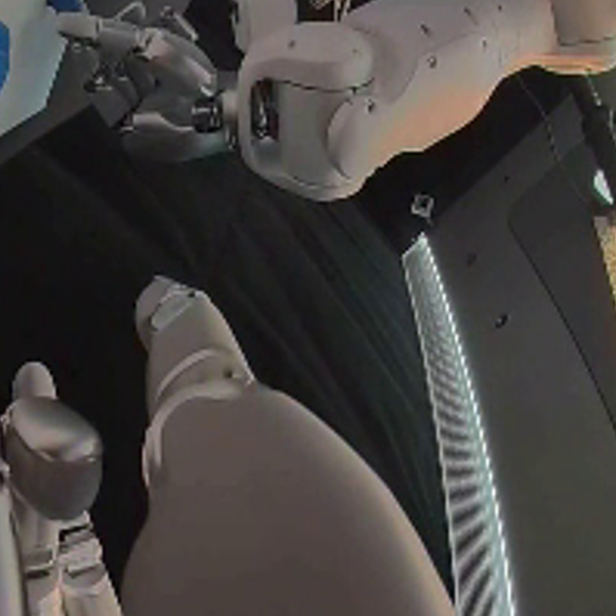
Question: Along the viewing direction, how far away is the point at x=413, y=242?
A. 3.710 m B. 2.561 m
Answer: A

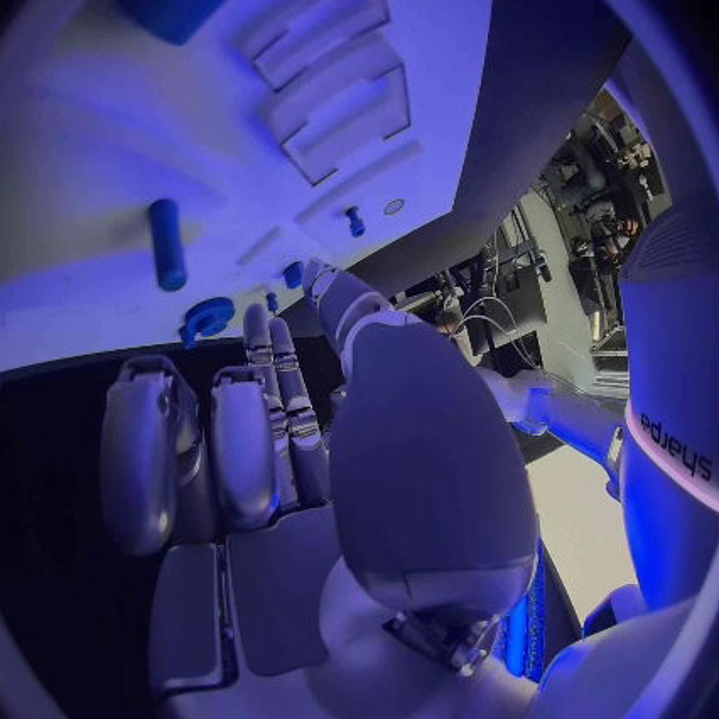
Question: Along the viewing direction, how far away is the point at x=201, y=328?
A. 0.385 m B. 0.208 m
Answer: B

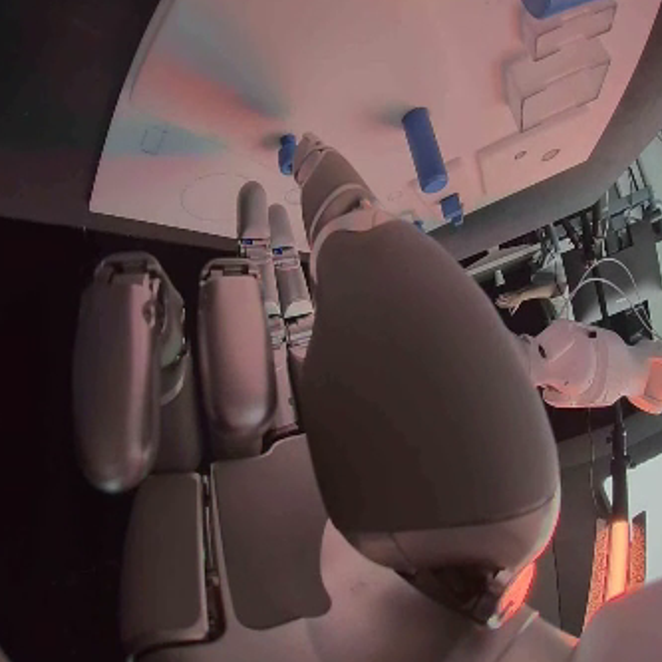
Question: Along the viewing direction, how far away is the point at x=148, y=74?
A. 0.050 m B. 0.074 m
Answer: B

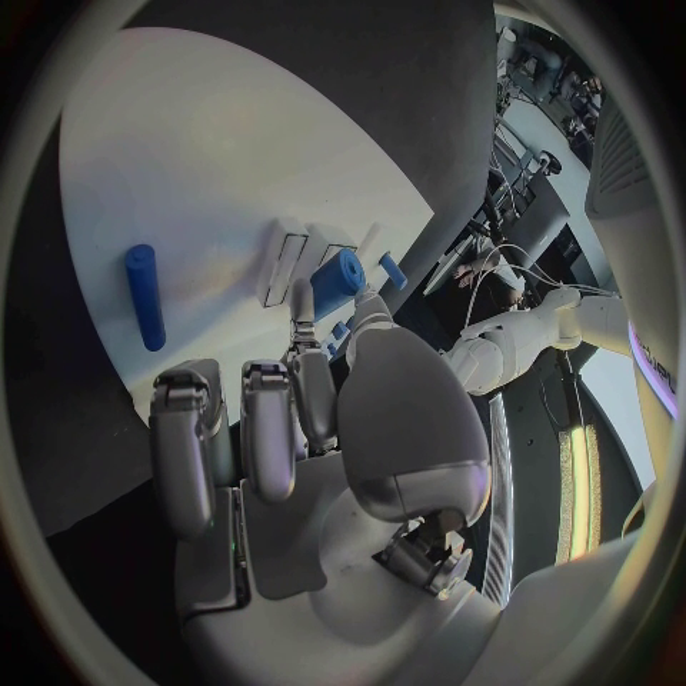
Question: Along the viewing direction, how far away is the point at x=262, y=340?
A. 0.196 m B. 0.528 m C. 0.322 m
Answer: A

